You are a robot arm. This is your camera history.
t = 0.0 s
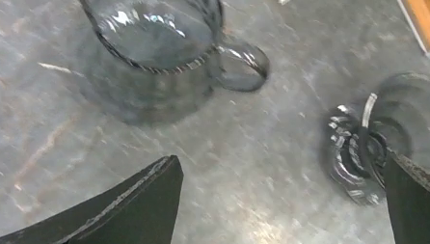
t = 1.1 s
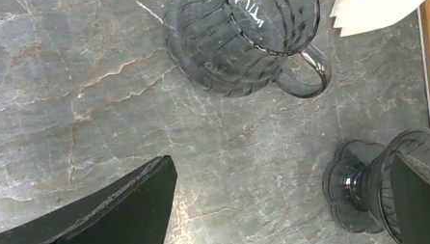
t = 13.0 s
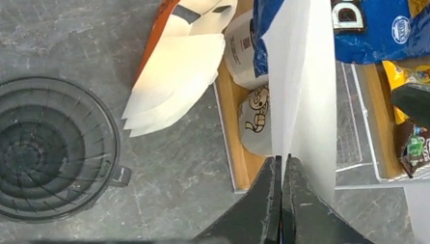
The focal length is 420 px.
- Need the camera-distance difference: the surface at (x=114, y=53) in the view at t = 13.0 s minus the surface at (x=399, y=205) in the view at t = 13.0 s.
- approximately -27.1 cm
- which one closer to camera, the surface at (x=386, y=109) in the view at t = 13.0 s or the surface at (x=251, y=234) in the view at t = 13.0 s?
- the surface at (x=251, y=234) in the view at t = 13.0 s
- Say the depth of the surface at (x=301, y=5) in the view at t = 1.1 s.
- approximately 31.4 cm
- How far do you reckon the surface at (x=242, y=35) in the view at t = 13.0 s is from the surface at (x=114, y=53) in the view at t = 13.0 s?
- approximately 16.4 cm
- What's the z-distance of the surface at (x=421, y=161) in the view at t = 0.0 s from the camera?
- approximately 33.3 cm
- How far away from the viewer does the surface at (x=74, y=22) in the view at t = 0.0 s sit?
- approximately 33.5 cm
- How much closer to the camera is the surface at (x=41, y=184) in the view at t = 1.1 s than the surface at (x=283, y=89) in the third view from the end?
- 5.5 cm
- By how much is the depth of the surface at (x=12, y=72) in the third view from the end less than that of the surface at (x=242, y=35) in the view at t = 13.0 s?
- 24.4 cm
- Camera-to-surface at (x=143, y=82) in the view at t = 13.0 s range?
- approximately 51.3 cm
